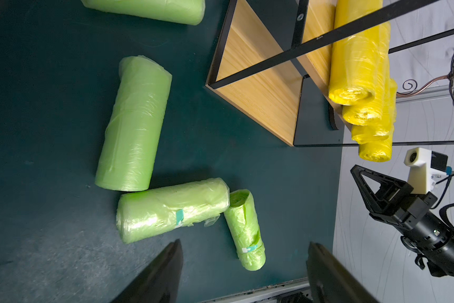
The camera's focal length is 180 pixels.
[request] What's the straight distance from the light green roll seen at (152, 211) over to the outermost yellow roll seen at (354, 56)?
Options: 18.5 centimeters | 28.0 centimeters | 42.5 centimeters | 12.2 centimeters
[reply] 28.0 centimeters
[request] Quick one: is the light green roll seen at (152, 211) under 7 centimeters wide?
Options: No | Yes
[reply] Yes
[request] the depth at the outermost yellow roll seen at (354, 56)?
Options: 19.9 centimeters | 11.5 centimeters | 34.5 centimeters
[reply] 19.9 centimeters
